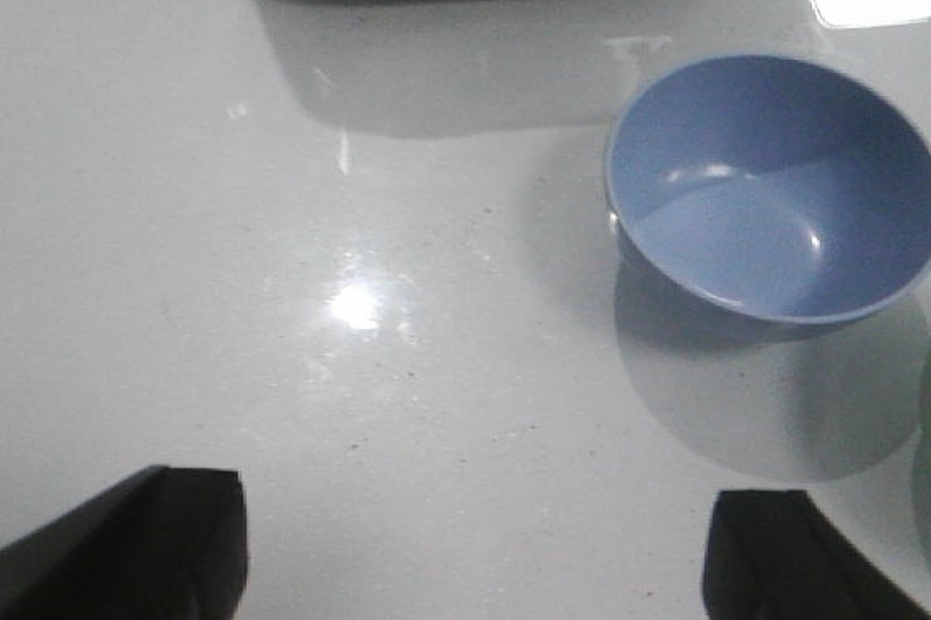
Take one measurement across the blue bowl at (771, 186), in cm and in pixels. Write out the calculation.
True size ~ 13.0 cm
Opposite edges: (644, 90), (908, 288)
Apparent size = sqrt((908 - 644)**2 + (288 - 90)**2) = 330 px
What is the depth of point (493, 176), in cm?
38.5
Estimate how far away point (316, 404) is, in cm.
32.9
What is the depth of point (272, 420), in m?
0.325
